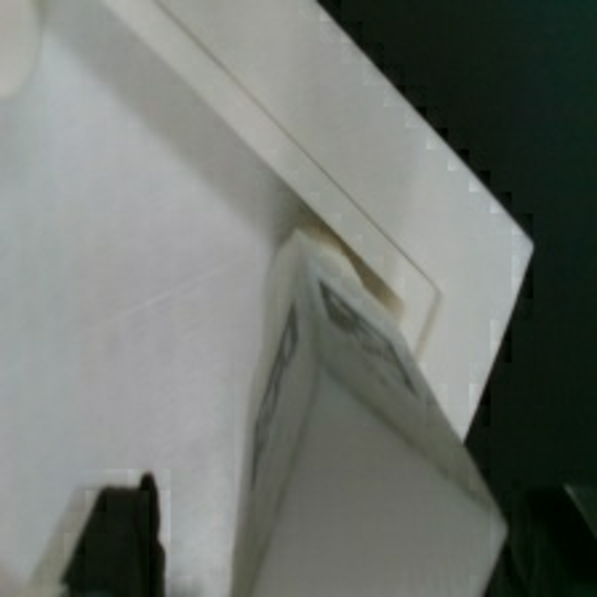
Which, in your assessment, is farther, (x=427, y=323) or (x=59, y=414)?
(x=59, y=414)

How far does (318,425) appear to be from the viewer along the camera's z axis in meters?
0.06

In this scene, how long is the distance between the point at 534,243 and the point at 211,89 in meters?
0.12

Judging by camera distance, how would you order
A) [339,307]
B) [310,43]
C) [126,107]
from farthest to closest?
[126,107]
[310,43]
[339,307]

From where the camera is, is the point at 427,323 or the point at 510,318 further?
the point at 510,318

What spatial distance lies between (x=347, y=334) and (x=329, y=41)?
0.06 m

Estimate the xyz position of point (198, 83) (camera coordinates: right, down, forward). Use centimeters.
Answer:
(-2.8, -3.1, 11.2)

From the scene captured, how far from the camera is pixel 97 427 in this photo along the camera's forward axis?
15.1cm

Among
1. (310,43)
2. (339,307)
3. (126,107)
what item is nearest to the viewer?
(339,307)

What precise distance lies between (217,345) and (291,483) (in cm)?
9.7

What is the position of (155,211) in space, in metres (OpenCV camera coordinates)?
(-0.050, -0.016, 0.142)

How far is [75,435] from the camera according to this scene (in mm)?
151

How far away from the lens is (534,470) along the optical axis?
16.6cm

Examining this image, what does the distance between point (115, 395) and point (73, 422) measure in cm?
1.6

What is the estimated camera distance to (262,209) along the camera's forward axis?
144 millimetres

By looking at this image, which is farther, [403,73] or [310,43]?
[403,73]

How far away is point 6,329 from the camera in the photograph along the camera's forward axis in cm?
14.4

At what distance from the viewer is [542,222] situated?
0.15m

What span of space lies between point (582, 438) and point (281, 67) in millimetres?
143

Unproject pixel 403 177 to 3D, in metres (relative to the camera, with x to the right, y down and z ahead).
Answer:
(0.029, -0.019, 0.119)

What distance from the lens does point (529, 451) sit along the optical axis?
0.16m

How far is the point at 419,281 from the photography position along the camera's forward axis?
0.406 feet

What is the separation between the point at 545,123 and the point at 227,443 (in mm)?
130
